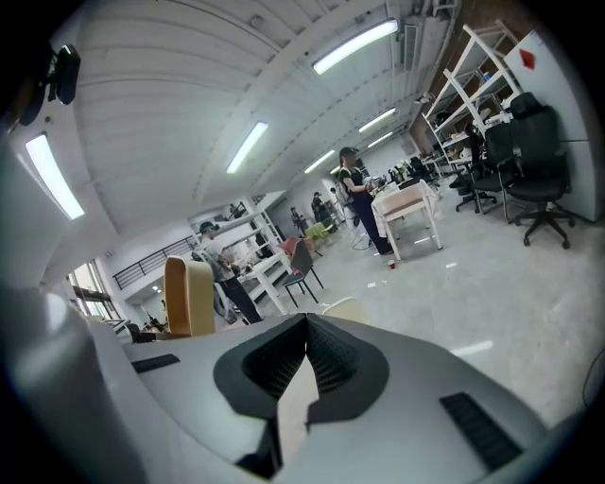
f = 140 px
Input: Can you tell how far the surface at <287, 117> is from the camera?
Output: 213 centimetres.
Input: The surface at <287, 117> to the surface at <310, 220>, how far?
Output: 301 centimetres.
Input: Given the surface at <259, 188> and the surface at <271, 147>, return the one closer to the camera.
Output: The surface at <271, 147>.
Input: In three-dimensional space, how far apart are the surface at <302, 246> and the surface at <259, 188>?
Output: 341 centimetres.
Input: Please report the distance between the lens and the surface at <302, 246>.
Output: 172 centimetres.
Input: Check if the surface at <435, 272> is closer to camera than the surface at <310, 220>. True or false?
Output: True.
